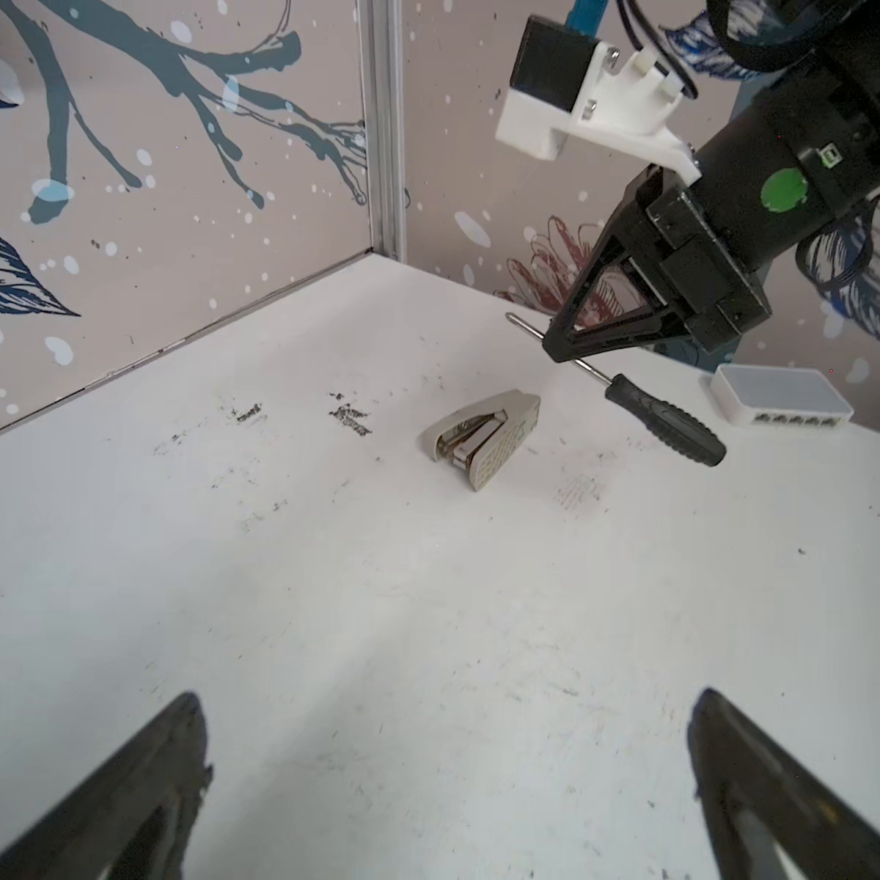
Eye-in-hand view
<question>if the hand moves 9 centimeters straight ahead, does it still fall short of the black handle
Return a boolean.</question>
<answer>True</answer>
<question>The black handle left of the gripper? Return a boolean.</question>
<answer>False</answer>
